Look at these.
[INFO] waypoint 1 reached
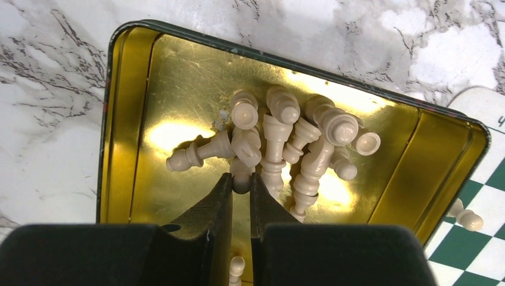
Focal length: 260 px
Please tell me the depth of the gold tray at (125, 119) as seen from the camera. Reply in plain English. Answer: About 13.1 centimetres.
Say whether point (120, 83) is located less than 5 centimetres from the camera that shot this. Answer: no
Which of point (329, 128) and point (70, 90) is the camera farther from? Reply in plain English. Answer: Point (70, 90) is deeper.
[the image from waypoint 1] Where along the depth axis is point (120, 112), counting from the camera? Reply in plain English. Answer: Depth: 12.1 centimetres.
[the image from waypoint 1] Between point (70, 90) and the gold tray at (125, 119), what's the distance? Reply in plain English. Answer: Close to 5.5 centimetres.
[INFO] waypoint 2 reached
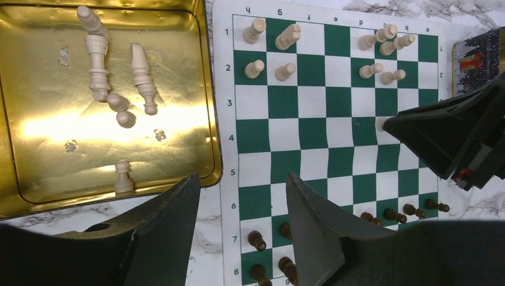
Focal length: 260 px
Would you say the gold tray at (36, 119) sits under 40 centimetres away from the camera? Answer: yes
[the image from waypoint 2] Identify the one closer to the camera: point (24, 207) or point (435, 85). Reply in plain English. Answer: Point (24, 207), it seems.
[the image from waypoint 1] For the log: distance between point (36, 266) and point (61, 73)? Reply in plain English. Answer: 16.1 centimetres or so.
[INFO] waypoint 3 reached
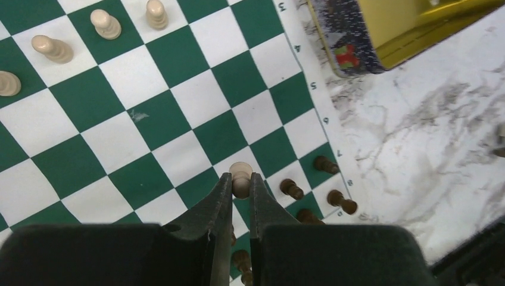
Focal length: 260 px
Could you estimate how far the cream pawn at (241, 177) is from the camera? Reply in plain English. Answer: Approximately 14.2 centimetres.
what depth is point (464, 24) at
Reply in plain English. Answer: Depth: 22.3 centimetres.
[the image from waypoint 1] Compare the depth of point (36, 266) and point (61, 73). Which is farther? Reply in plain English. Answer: Point (61, 73), I'd say.
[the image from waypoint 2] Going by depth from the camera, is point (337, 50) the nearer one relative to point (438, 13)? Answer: yes
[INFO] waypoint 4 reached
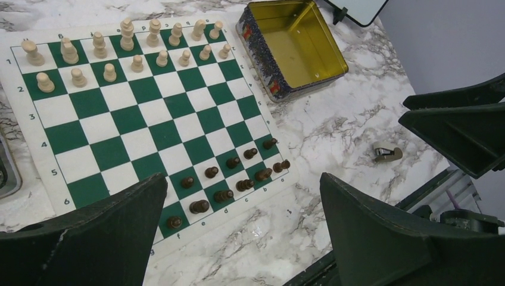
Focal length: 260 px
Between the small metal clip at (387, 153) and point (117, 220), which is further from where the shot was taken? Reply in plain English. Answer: The small metal clip at (387, 153) lies farther out.
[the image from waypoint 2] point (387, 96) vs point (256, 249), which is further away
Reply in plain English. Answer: Point (387, 96).
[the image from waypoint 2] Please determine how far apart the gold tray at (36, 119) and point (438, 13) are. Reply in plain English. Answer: Estimated: 49.9 centimetres.
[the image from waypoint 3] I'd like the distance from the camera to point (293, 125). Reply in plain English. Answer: About 24.3 centimetres.
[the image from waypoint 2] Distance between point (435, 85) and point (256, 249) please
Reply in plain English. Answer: Looks like 33.4 centimetres.
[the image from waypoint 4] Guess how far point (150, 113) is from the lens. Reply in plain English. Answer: That's 36.8 centimetres.
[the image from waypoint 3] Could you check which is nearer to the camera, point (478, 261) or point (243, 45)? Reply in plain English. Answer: Point (243, 45) sits closer.
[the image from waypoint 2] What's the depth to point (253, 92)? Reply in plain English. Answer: I'd estimate 28.3 centimetres.
